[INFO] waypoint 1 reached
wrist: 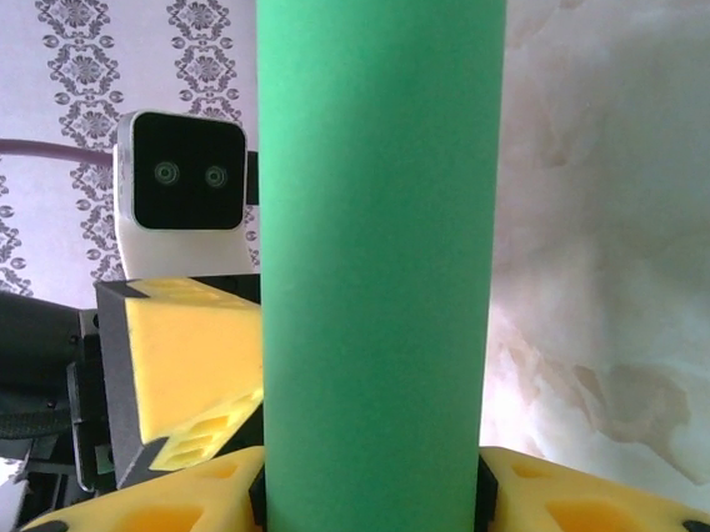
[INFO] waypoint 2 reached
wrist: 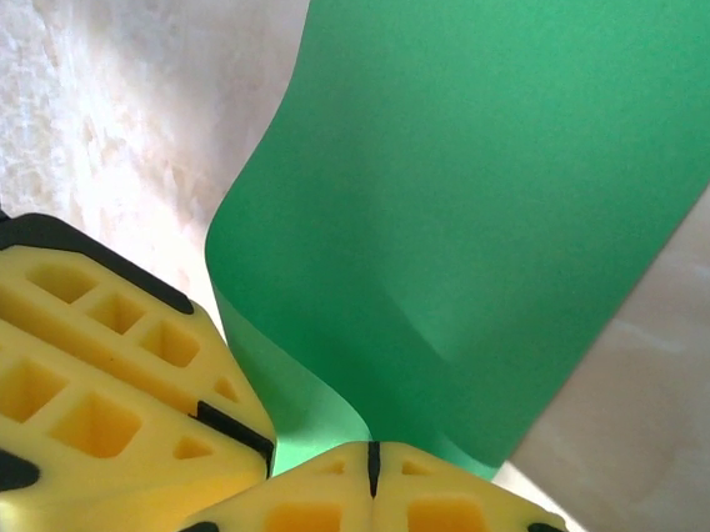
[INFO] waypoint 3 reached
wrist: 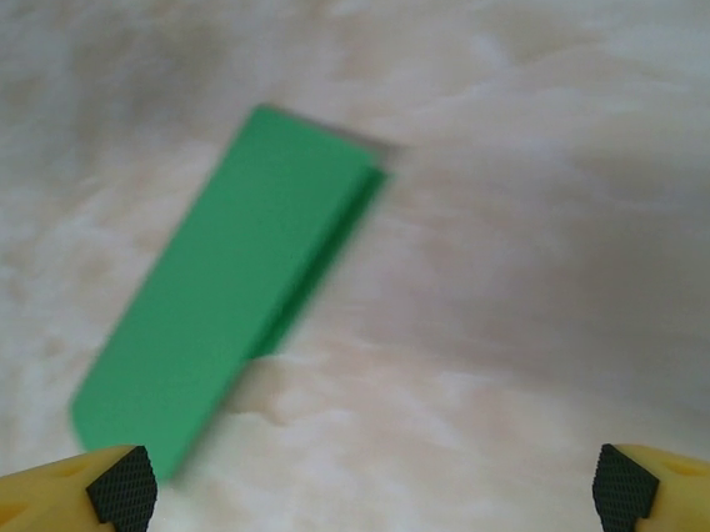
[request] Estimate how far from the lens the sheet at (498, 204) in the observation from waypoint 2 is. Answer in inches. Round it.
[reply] 4 inches
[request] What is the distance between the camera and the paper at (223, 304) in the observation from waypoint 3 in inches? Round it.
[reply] 9 inches
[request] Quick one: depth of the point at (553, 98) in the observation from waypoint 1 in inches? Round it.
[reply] 6 inches
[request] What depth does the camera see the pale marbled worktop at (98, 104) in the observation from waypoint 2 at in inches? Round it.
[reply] 9 inches
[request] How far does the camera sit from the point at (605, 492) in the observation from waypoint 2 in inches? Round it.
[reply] 3 inches
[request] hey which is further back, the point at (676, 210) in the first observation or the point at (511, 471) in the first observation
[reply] the point at (676, 210) in the first observation
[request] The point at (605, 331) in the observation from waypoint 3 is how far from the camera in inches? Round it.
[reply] 7 inches
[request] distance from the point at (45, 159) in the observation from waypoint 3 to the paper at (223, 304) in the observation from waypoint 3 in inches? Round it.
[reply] 8 inches
